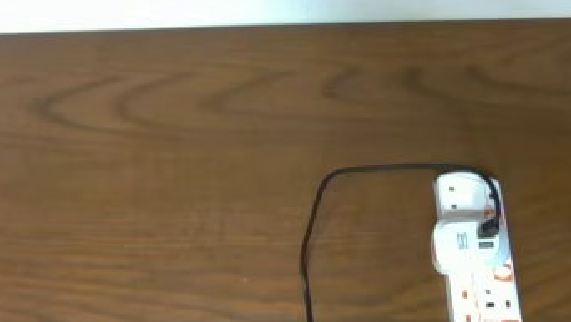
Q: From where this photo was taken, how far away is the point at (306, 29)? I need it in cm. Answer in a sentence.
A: The camera is 66.2 centimetres from the point at (306, 29).
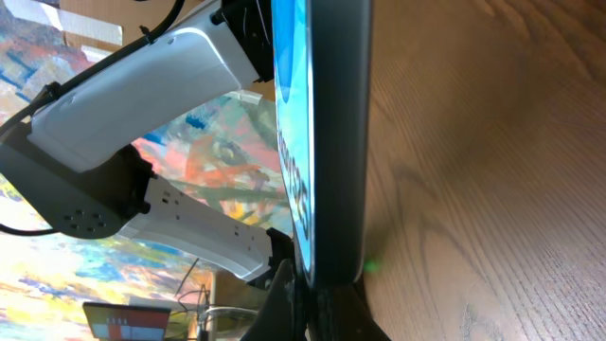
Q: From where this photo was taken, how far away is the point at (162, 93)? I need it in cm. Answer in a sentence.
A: The camera is 24.1 centimetres from the point at (162, 93).
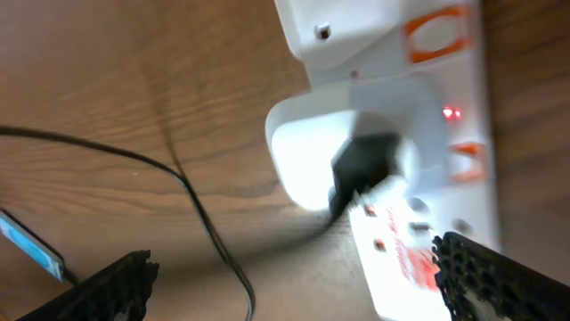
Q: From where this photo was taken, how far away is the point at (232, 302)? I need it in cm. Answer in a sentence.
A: The camera is 29.0 centimetres from the point at (232, 302).
